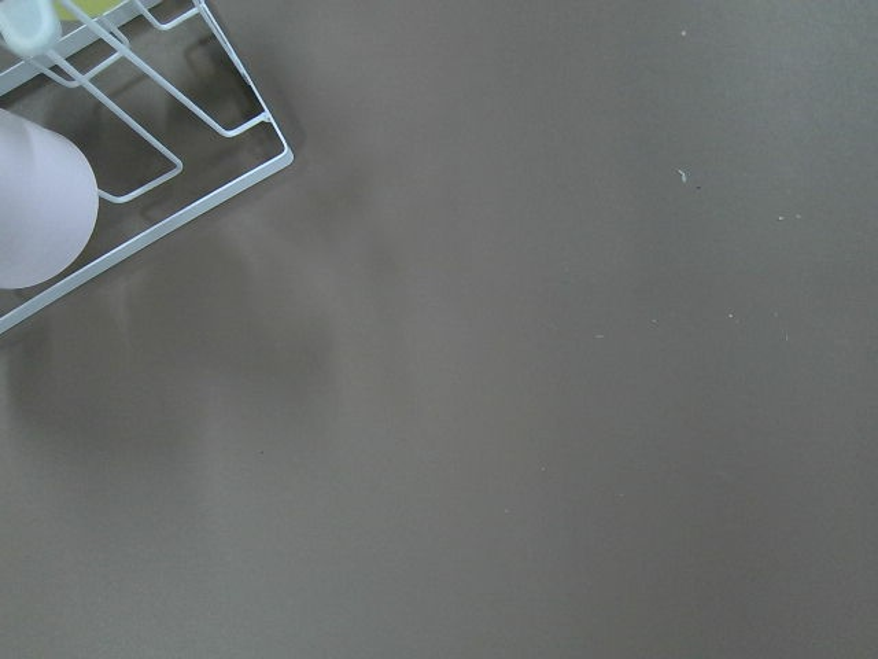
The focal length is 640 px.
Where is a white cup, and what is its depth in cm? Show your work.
Location: (47, 177)
Edge pixels: (49, 131), (49, 278)
Size in pixels = 278 - 131 = 147 px
Physical size ≈ 6.3 cm
Depth = focal length · physical size / size in pixels = 640 · 6.3 / 147 = 27.4 cm
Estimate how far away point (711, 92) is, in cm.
37.2
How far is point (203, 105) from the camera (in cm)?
37.5
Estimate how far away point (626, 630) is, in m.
0.35
